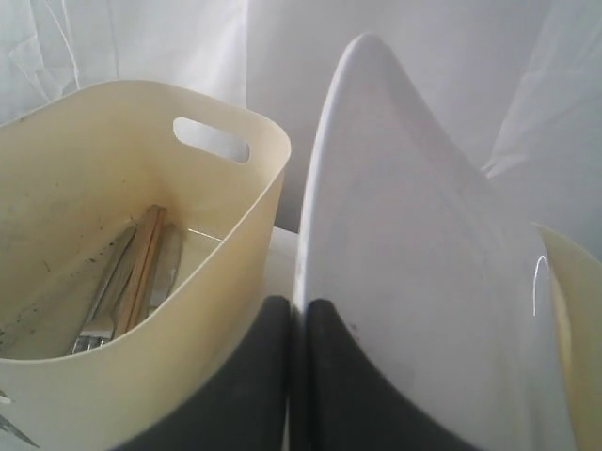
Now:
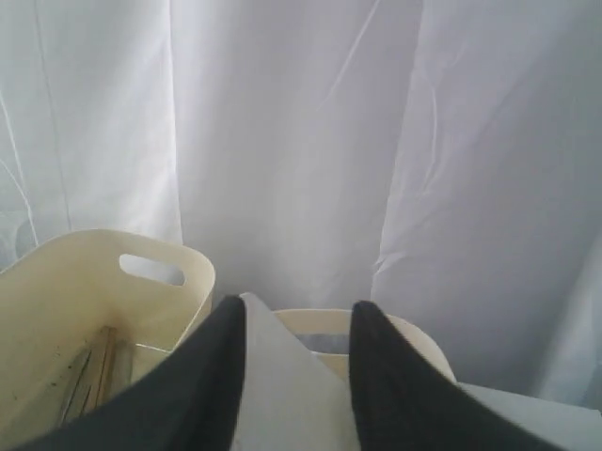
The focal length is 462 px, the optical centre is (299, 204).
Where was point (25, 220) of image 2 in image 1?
[71, 79]
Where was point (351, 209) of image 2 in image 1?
[468, 89]
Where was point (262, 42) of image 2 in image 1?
out of view
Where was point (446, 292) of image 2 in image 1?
[569, 212]
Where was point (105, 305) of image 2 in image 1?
[155, 180]
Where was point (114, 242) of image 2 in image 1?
[168, 101]
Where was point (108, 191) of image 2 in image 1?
[164, 47]
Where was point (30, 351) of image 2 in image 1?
[66, 215]
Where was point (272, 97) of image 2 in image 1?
out of view
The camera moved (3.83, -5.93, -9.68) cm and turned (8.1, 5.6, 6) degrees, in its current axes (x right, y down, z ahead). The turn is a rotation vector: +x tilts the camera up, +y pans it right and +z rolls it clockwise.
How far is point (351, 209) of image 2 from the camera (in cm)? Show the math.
Match in image 1: (468, 89)
Lens distortion: small
With the camera's turn undone = (468, 89) rotated by (-8.1, -5.6, -6) degrees = (406, 145)
Shift in y = 145 - 209 = -64 px
Pixels from centre = 145 - 204 = -59 px
Depth = (focal length × move down - pixels from centre × move ahead) / shift = (462 × (-5.93) - (-59) × (-9.68)) / (-64) = (-2739.66 - 571.12) / (-64) = -3310.78 / (-64) = 51.7 cm
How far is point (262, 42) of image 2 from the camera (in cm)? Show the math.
Match in image 1: out of view, so can't triangulate
Estimated depth ≈ 44.4 cm
